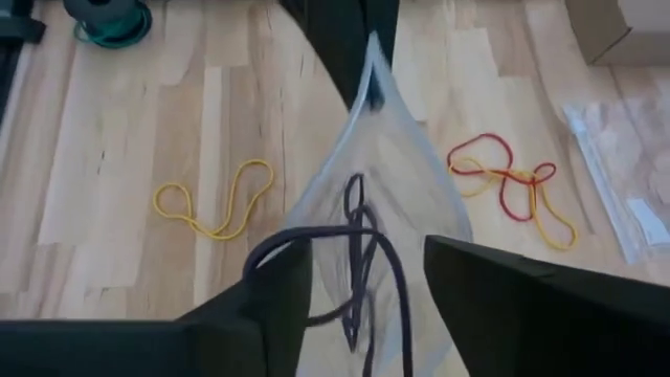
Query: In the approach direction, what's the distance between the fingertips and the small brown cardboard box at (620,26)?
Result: around 276 millimeters
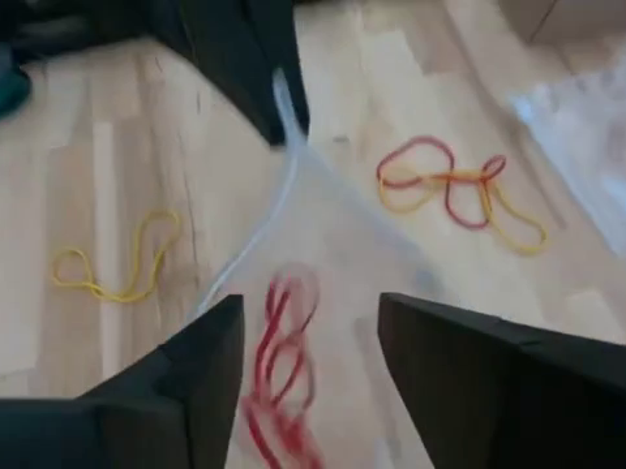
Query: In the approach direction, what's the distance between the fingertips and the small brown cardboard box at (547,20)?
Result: around 321 millimeters
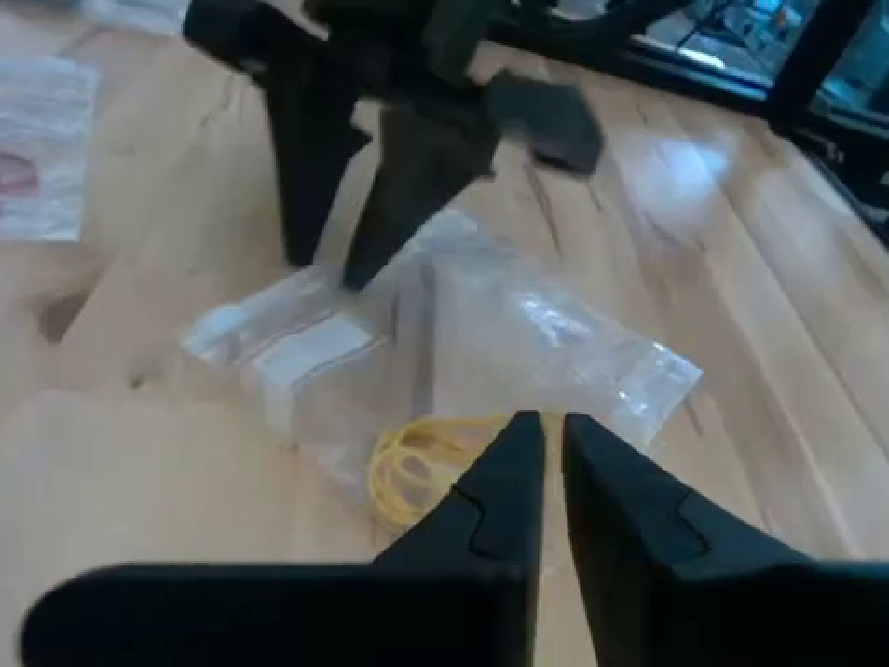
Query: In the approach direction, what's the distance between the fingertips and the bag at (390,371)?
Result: around 123 millimeters
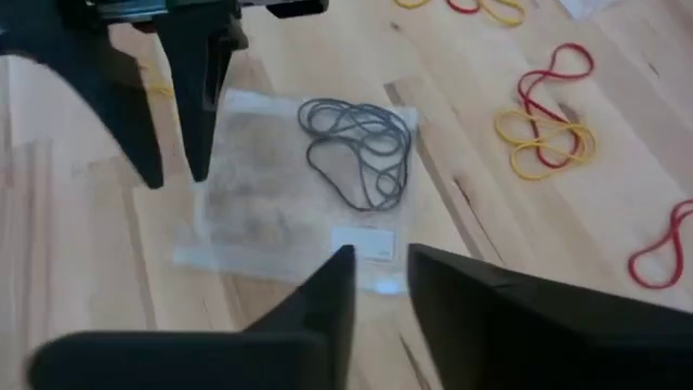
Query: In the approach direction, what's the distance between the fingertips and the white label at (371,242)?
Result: around 134 millimeters
